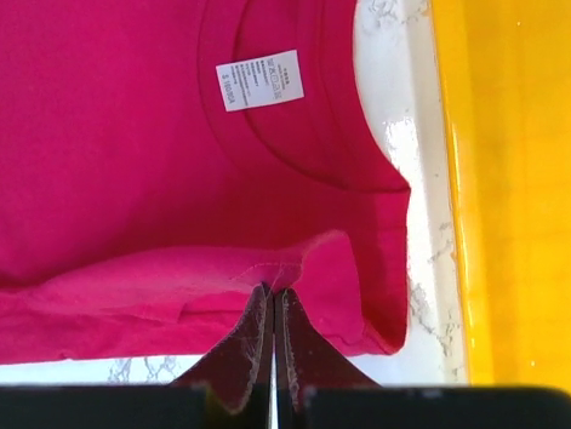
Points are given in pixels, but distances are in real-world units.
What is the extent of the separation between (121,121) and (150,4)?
6.5cm

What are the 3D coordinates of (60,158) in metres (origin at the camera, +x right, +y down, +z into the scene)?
(-0.135, -0.033, 0.282)

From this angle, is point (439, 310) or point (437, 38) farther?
point (439, 310)

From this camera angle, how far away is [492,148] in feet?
0.818

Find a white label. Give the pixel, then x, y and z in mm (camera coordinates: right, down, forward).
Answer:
[257,80], at (-15, -71, 255)

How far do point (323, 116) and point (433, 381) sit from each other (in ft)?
0.592

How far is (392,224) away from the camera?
269 millimetres

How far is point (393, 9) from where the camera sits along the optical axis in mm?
240

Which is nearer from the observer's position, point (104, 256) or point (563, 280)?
point (563, 280)

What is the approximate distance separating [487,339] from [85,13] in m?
0.292

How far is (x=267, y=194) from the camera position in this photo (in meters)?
0.274

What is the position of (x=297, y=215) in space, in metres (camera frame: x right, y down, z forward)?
(0.007, 0.001, 0.274)

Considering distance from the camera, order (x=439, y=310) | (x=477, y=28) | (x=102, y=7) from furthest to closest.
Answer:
1. (x=439, y=310)
2. (x=102, y=7)
3. (x=477, y=28)

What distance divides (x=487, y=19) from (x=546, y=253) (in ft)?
0.422

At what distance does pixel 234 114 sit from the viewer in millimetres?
262

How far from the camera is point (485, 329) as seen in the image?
275mm

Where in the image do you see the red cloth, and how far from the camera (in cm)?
(114, 123), 27.1 cm

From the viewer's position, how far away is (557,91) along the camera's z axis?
0.238m

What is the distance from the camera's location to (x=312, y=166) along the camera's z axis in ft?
0.871
